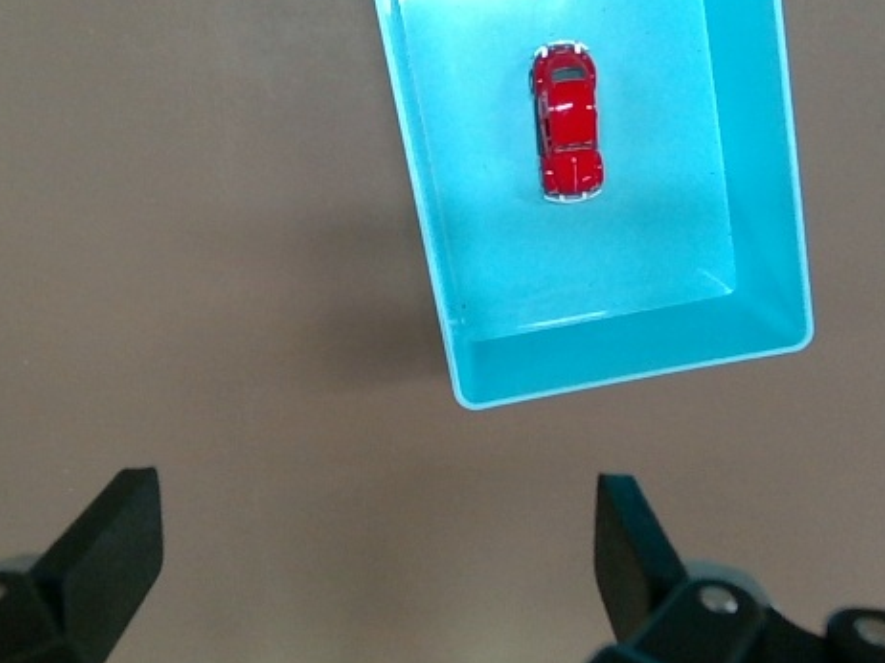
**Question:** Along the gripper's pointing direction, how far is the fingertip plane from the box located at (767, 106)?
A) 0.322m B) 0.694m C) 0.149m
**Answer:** A

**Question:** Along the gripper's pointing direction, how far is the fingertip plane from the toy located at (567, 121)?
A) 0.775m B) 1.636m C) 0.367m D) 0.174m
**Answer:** C

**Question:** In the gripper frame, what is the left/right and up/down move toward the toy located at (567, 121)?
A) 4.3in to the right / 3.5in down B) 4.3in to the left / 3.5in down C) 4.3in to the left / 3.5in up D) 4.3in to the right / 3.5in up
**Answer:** D

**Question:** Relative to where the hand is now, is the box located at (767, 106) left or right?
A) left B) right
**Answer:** B

